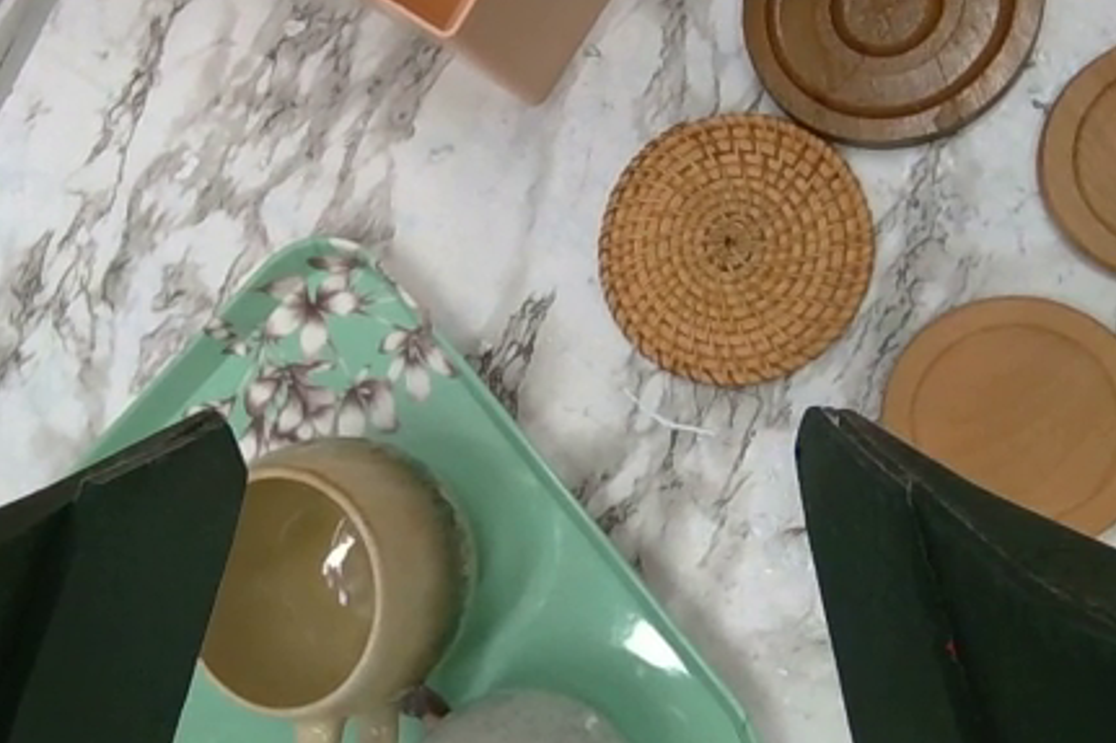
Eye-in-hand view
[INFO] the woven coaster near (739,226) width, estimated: 10.4 centimetres
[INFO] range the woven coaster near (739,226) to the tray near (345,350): 18.0 centimetres
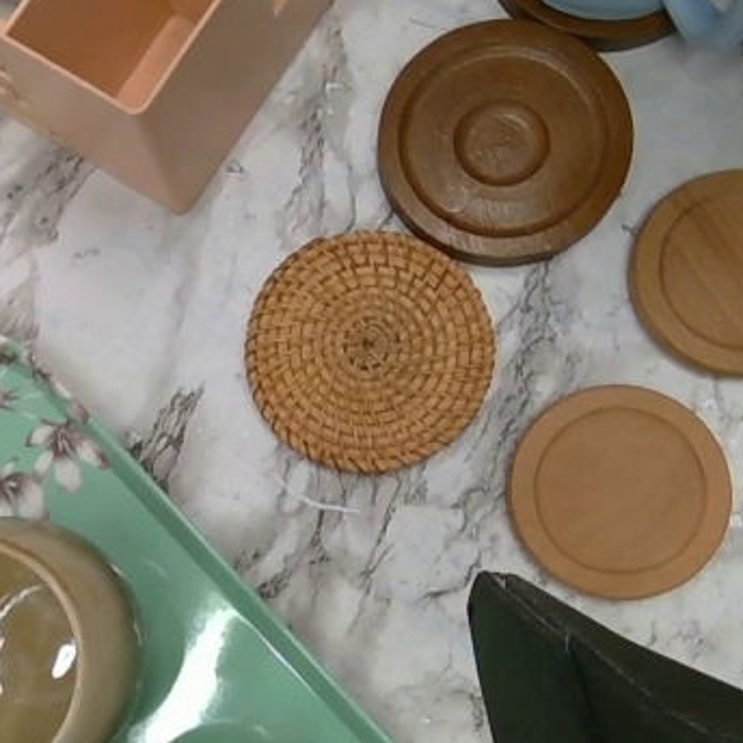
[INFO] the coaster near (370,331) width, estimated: 10.6 centimetres
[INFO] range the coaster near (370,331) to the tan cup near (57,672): 19.6 centimetres
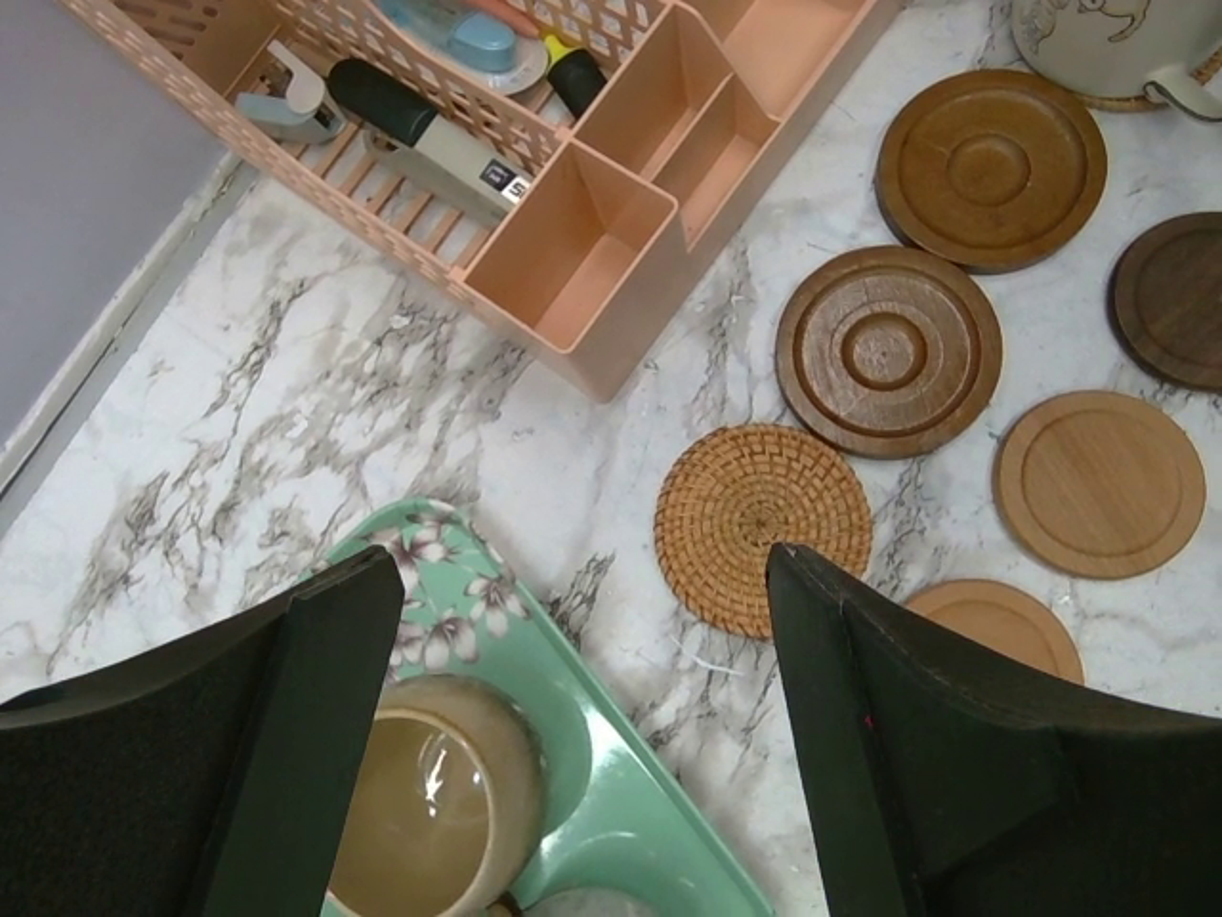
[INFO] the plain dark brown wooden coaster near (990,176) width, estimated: 10.8 centimetres
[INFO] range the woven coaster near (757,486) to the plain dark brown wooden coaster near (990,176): 19.9 centimetres
